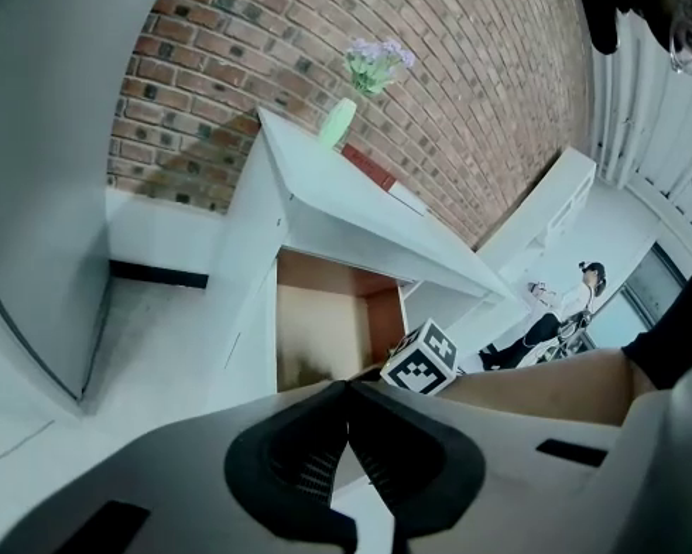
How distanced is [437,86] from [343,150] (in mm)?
539

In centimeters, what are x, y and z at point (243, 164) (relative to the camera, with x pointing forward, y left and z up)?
(64.5, 35.2, 38.8)

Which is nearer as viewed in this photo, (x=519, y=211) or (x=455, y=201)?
(x=455, y=201)

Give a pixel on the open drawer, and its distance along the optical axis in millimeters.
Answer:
(317, 322), 427 millimeters

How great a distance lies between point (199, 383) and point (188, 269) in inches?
18.94

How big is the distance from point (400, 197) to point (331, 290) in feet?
0.916

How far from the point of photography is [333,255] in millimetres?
300

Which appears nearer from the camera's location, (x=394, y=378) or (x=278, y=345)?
(x=394, y=378)

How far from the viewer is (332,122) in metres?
0.467

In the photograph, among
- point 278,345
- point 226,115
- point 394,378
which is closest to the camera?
point 394,378

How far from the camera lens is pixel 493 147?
1000 mm

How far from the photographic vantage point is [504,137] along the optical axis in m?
0.966

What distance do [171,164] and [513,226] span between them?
2167 mm

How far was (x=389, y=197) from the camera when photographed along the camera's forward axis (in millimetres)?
448

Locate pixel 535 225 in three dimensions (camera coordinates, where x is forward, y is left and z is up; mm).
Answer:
(1341, -1506, 411)

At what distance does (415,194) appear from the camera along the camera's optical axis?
106.3 cm

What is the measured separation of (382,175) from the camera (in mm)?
477

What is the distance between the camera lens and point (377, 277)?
44.9 centimetres
